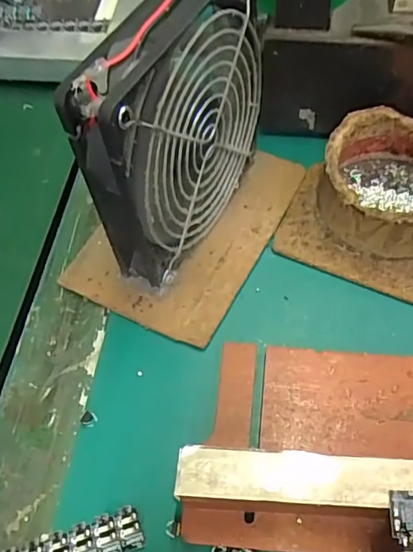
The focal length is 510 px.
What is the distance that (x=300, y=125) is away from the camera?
349 mm

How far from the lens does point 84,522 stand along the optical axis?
0.225 meters

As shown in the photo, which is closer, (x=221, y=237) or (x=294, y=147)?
(x=221, y=237)

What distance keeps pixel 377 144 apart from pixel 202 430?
0.685ft

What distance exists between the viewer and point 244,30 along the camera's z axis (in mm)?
255

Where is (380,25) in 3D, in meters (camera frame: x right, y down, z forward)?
(0.097, -0.134, 0.294)

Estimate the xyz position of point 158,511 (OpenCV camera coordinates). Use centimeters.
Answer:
(-2.2, 11.1, 22.5)

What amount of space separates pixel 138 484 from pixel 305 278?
145 millimetres

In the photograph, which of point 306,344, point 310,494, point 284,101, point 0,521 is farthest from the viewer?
point 284,101

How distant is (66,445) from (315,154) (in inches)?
9.89

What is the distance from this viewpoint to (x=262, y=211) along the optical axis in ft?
1.047

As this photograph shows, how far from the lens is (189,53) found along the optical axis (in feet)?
0.724

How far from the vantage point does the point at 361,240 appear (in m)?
0.286

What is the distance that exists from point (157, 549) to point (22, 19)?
411mm

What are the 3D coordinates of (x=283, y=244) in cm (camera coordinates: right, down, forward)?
(4.7, -1.7, 30.6)

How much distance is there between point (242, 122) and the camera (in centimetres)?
29.7

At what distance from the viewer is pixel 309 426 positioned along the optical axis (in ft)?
0.776

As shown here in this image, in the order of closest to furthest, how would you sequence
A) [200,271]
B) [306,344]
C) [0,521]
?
[0,521] < [306,344] < [200,271]

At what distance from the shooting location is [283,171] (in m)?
0.336

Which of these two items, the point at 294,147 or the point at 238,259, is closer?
the point at 238,259

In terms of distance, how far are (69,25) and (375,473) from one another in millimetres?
409

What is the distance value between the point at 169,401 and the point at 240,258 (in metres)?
0.095

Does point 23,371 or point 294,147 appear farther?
point 294,147
